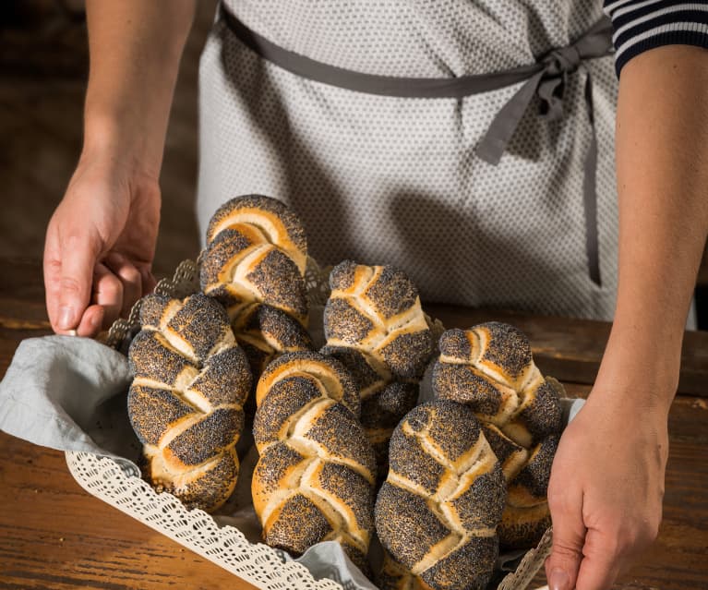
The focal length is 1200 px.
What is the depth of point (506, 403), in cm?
91.2
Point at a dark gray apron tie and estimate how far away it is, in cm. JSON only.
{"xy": [470, 85], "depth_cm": 110.4}
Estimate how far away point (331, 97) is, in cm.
113.7
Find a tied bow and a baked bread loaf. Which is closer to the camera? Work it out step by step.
Tied bow: at (554, 112), depth ≈ 111.7 cm
Baked bread loaf: at (507, 416), depth ≈ 91.2 cm
Depths: 91.2 < 111.7
Closer: baked bread loaf
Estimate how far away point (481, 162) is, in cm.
113.7
